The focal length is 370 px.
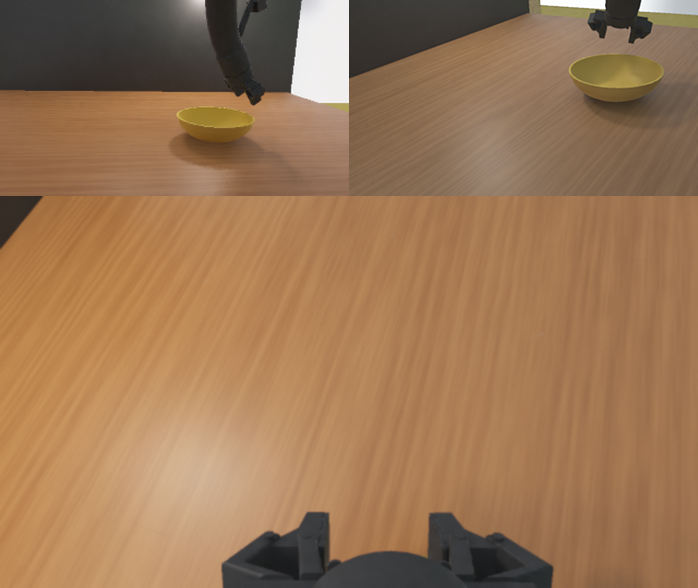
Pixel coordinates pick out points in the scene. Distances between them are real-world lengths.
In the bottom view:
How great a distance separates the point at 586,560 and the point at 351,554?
14.2cm

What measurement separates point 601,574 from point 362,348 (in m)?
0.217

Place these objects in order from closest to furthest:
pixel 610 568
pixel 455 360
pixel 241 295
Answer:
1. pixel 610 568
2. pixel 455 360
3. pixel 241 295

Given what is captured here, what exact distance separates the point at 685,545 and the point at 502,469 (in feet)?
0.344

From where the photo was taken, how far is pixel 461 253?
32.8 cm

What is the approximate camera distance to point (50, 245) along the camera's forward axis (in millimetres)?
435

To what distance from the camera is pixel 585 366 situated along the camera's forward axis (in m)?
0.269

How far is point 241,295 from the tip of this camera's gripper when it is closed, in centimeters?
26.6

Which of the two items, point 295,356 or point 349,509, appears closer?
point 349,509

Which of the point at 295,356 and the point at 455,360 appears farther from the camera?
the point at 295,356

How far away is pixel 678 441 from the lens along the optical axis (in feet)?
0.783

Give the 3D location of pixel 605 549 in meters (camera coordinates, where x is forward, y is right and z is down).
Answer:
(0.222, 0.153, 0.094)

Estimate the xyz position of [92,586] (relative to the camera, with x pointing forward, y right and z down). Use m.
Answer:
(0.266, -0.184, 0.140)

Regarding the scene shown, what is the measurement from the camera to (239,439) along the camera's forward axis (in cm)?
29.3

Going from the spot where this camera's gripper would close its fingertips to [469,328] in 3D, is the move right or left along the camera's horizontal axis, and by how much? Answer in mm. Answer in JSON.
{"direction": "right", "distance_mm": 83}

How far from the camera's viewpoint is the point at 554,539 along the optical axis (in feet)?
0.751

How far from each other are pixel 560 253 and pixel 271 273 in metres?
0.256

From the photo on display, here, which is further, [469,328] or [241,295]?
[241,295]

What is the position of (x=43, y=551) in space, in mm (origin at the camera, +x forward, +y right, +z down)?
(284, -233, 122)

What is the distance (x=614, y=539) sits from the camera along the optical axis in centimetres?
22.4

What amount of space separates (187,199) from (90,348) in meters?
0.201

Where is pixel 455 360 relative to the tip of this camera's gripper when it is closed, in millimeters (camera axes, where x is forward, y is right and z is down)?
(115, 69, -91)

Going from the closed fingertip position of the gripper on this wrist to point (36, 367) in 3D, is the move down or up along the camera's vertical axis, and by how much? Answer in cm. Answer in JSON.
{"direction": "up", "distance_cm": 9.0}

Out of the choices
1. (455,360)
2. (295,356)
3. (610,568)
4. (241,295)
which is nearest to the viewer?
(610,568)

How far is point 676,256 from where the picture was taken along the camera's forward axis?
291 millimetres

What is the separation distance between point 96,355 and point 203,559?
227mm

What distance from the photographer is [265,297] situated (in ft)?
1.136
